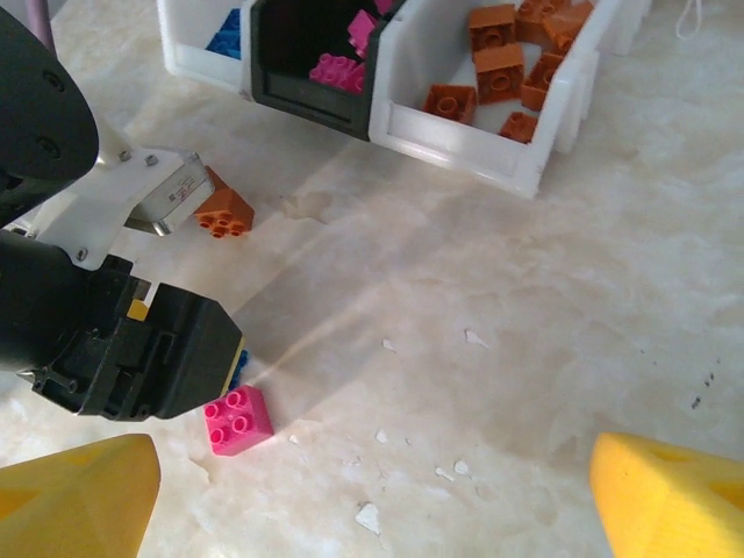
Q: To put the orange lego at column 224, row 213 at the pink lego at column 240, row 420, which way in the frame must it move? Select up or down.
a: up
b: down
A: b
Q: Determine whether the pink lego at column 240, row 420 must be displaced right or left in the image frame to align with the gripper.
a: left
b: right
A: b
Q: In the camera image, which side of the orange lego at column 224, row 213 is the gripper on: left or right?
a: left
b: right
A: b
